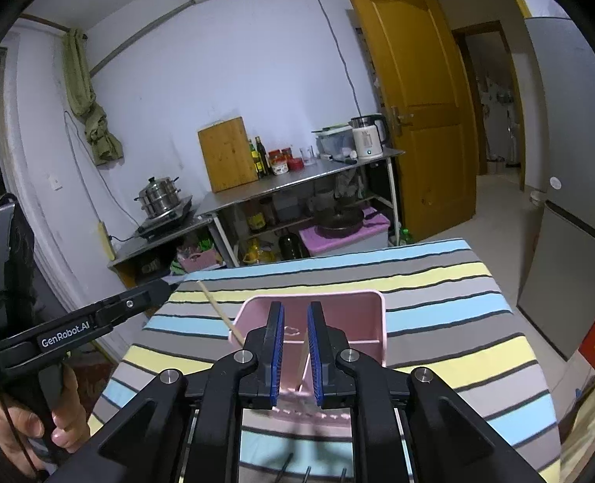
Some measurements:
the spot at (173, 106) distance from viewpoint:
126.2 cm.
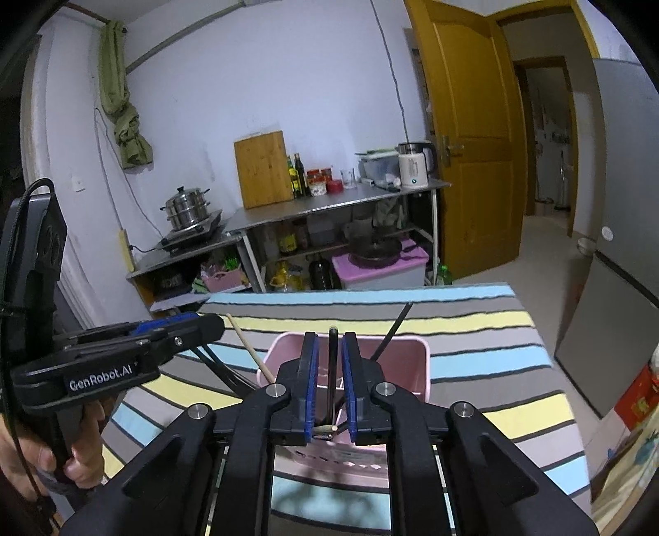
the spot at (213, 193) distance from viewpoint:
145.2 cm.
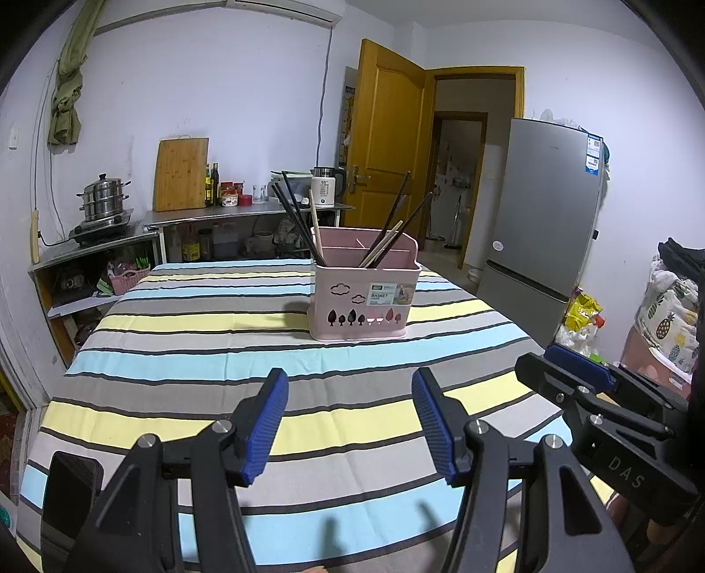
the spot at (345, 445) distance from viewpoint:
22.7 cm.
